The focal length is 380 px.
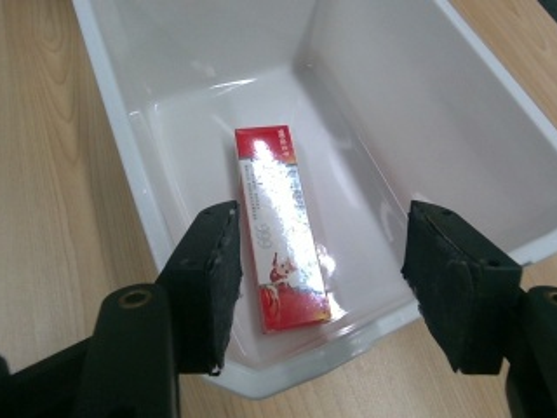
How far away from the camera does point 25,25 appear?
0.340m

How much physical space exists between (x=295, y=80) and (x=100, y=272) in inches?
8.56

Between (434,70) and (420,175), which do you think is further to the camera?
(420,175)

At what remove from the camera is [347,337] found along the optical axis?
12.4 centimetres

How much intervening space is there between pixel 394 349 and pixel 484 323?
7.62 inches

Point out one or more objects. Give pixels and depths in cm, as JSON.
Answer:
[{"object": "bin", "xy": [409, 105], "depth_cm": 25.0}, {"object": "red box", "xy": [282, 227], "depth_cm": 24.9}]

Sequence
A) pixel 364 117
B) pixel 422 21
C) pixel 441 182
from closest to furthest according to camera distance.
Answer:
pixel 422 21 → pixel 441 182 → pixel 364 117

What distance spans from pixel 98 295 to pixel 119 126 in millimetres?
143

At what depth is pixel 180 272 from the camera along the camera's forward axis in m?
0.072

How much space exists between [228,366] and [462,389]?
0.194m

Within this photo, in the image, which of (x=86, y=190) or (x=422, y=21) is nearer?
(x=422, y=21)

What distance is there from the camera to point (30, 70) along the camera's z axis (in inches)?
12.59

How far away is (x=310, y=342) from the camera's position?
0.796ft

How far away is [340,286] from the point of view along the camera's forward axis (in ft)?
0.849

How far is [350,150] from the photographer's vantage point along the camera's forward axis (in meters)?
0.305

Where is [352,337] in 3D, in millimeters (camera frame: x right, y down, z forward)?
(25, 42, 124)

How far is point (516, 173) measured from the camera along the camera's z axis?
186 mm

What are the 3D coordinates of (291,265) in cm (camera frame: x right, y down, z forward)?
(0.9, 3.6, 23.9)
